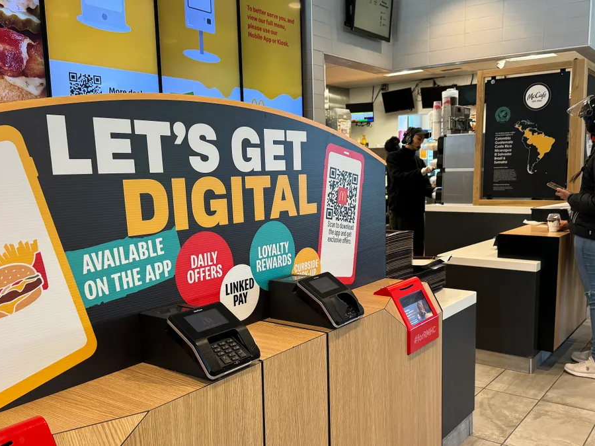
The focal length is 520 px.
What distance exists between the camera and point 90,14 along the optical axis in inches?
126

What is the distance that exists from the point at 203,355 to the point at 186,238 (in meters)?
0.35

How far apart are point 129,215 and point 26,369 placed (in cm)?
38

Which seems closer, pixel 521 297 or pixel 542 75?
pixel 521 297

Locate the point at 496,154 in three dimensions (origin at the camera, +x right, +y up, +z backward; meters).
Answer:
(1.93, 0.66, -4.99)

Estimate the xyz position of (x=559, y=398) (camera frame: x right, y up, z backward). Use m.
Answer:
(1.53, -1.02, -2.99)

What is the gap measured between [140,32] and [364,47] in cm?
297

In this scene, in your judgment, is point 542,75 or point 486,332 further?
point 542,75

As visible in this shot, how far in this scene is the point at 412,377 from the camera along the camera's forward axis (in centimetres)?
184

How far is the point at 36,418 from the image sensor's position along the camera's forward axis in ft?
2.85

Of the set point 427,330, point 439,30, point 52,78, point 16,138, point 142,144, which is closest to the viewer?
point 16,138

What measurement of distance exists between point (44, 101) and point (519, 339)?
319 cm

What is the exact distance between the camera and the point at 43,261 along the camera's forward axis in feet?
3.50

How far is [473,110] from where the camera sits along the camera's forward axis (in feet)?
24.0

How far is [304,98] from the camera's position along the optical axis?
4.97 m

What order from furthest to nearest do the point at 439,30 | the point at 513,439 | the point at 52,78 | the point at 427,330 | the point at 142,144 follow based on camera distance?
the point at 439,30, the point at 52,78, the point at 513,439, the point at 427,330, the point at 142,144

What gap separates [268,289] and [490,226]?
12.4ft

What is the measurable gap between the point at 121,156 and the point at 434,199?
20.4 ft

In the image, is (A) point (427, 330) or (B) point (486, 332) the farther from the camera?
(B) point (486, 332)

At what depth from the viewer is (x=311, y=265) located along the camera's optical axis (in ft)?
5.75

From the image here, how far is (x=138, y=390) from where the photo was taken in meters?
1.07

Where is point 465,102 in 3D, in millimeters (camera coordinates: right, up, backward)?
(2776, 1985, -8488)

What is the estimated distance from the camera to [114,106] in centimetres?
118
